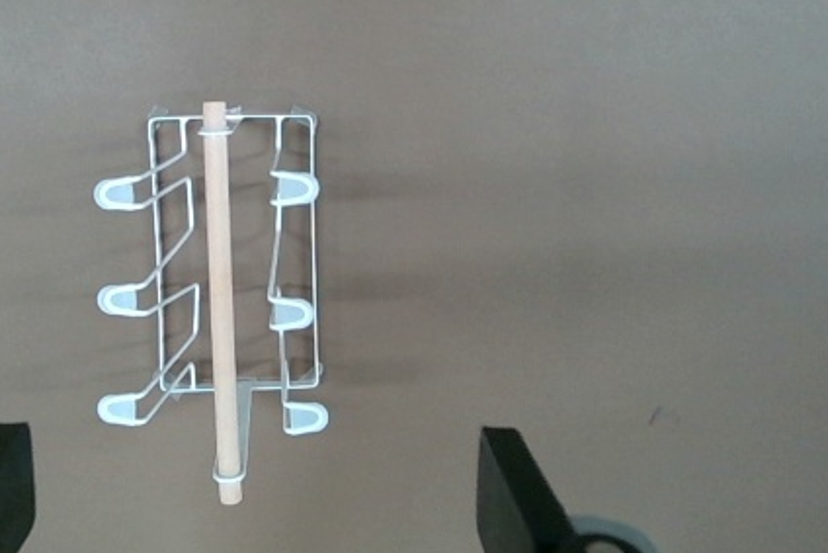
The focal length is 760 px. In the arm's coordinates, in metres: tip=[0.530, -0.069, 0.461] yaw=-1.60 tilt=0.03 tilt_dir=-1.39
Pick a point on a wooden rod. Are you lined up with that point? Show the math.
Wooden rod: pixel (211, 110)
Going straight down, the gripper lands at: (276, 216)
Offset right in the image ≈ -0.033 m
Offset up in the image ≈ 0.084 m
Image right, in the arm's axes = (cos(yaw), sin(yaw)) = (cos(-1.60), sin(-1.60)) = (-0.029, -1.000)
Image up, in the arm's axes = (-sin(yaw), cos(yaw)) = (1.000, -0.029)
Move = offset right × image right + offset up × image up = -0.033 × (-0.029, -1.000) + 0.084 × (1.000, -0.029) = (0.085, 0.031) m
New position = tip + move = (0.530, -0.069) + (0.085, 0.031) = (0.615, -0.038) m
Length of the move = √(0.085² + 0.031²) = 0.090 m
Lined up (within 0.02 m)? 0.090 ≥ 0.02, so no
